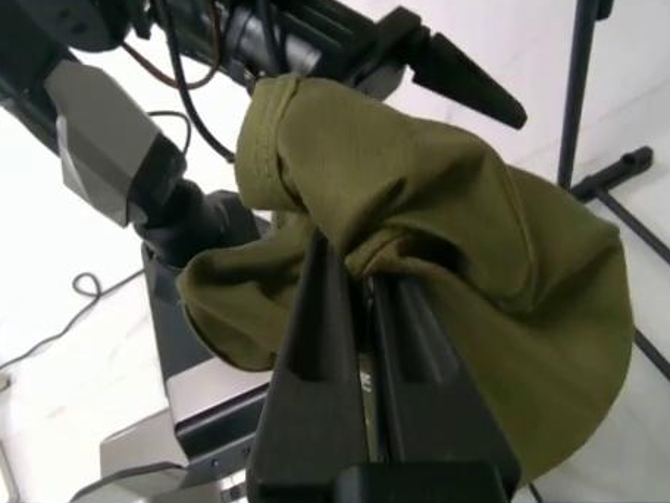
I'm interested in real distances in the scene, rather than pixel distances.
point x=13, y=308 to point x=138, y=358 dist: 51.4 cm
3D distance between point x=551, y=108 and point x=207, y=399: 102.6 cm
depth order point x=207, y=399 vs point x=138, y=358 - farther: point x=138, y=358
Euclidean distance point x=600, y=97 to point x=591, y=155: 16.7 cm
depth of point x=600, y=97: 109.2 cm
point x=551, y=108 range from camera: 111.8 cm
